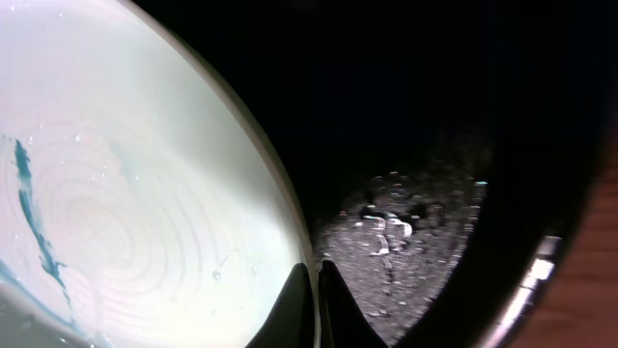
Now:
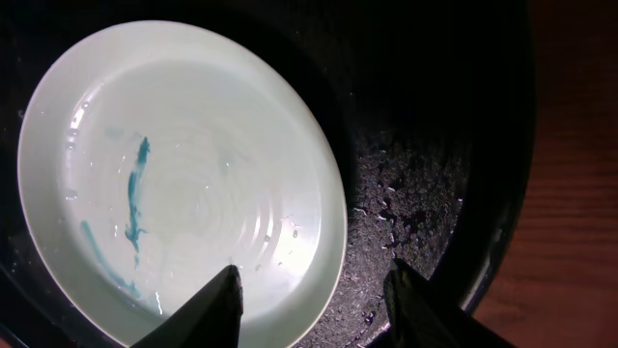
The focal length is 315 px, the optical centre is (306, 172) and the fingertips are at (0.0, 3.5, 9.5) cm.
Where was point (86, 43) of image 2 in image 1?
out of view
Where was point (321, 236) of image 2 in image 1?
[286, 271]
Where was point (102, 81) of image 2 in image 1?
out of view
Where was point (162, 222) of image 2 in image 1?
[79, 254]
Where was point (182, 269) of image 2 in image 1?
[120, 307]
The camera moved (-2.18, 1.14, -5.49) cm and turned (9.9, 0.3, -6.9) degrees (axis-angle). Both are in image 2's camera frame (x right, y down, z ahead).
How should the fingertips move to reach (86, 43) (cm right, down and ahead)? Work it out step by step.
Same point in image 1: out of view, so can't triangulate
Depth by eye ~ 16.5 cm
Right of the camera ~ -11.7 cm
Down from the camera ~ -6.8 cm
From the fingertips = (right, down, depth) - fingertips = (-11.7, -6.8, 16.5) - (0.0, 3.5, 9.5) = (-11.7, -10.3, 7.0) cm
Between the fingers? no
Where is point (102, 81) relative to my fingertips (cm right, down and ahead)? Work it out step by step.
Same point in image 1: out of view, so can't triangulate
Depth by eye ~ 17.1 cm
Right of the camera = (x - centre x) * depth / focal length = (102 - 306) * 17.1 / 315 = -11.1 cm
Down from the camera = (y - centre y) * depth / focal length = (81 - 172) * 17.1 / 315 = -4.9 cm
From the fingertips = (right, down, depth) - fingertips = (-11.1, -4.9, 17.1) - (0.0, 3.5, 9.5) = (-11.1, -8.4, 7.6) cm
Between the fingers? no
